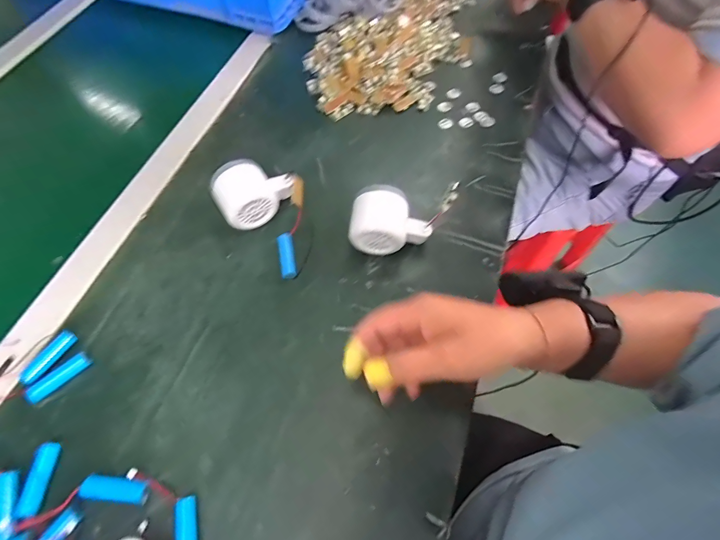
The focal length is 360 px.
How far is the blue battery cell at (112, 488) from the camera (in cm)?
29.3
